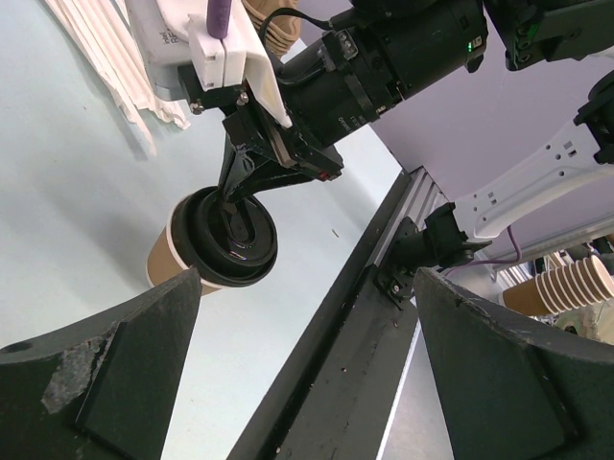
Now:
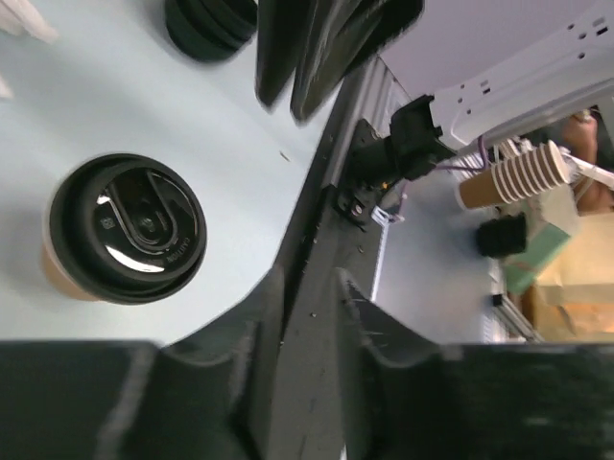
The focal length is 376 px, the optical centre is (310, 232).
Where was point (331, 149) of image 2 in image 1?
[377, 237]
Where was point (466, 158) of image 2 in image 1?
[512, 271]
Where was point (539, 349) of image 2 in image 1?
on the gripper
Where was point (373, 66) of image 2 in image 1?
[421, 179]
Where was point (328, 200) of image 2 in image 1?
[369, 276]
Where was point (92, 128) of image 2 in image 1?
[198, 186]
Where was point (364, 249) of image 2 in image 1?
[399, 326]
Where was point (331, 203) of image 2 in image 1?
[372, 278]
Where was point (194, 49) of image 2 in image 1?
hidden
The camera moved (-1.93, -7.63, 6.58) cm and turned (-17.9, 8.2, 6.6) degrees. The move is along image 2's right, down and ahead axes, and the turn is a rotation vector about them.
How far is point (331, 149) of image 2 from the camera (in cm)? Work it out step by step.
In image 1: (377, 237)
Lens distortion: small
With the camera's turn undone = (377, 237) rotated by (17.9, -8.2, -6.6) degrees = (317, 112)
Parallax in y = 112 - 149 = -37 px
Pixels from centre = 112 - 232 = -120 px
Depth = (focal length · move down - pixels from centre · move ahead) / parallax = (376 · (-7.63) - (-120) · 6.58) / (-37) = (-2868.88 - (-789.6)) / (-37) = -2079.28 / (-37) = 56.2 cm
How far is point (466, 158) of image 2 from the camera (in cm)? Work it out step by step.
In image 1: (512, 271)
Lens distortion: small
With the camera's turn undone = (512, 271) rotated by (17.9, -8.2, -6.6) degrees = (447, 134)
Parallax in y = 134 - 158 = -24 px
Pixels from centre = 134 - 232 = -98 px
Depth = (focal length · move down - pixels from centre · move ahead) / parallax = (376 · (-7.63) - (-98) · 6.58) / (-24) = (-2868.88 - (-644.84)) / (-24) = -2224.04 / (-24) = 92.7 cm
